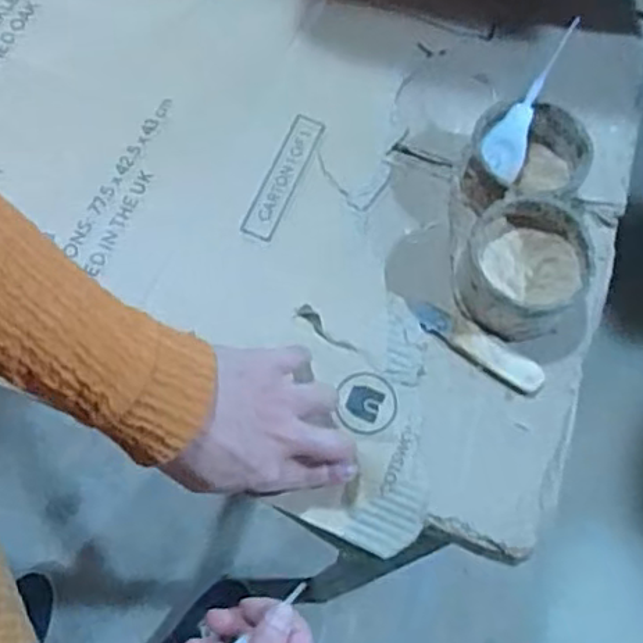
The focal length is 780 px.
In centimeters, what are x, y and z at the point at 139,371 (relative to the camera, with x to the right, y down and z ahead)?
(-8.9, 2.4, 38.0)

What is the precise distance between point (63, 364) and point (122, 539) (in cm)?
102.5

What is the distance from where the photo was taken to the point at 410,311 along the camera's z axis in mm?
533

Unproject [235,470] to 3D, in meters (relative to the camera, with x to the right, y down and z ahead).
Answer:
(-0.047, 0.081, 0.426)

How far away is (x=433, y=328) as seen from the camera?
532mm

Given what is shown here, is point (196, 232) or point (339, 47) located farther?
point (339, 47)

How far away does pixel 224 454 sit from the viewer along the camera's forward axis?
420mm

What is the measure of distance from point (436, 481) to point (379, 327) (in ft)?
0.349

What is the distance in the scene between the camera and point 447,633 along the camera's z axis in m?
1.308

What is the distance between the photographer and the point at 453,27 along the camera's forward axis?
644mm

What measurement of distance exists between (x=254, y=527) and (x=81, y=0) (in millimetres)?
914

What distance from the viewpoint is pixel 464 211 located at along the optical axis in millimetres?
572

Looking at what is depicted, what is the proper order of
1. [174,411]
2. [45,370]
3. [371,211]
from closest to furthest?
1. [45,370]
2. [174,411]
3. [371,211]

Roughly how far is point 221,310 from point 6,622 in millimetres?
226

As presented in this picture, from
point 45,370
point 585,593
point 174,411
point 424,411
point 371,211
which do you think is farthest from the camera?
point 585,593

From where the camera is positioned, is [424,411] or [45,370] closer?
[45,370]

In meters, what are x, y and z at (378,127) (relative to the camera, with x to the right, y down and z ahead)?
(0.043, -0.147, 0.592)

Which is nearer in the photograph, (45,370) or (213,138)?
(45,370)

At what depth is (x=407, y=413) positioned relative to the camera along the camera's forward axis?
0.510 m

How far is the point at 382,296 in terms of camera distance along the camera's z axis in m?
0.534

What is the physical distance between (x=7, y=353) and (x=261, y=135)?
0.948ft

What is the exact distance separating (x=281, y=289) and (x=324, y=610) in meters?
0.865

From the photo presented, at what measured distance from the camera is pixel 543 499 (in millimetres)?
501
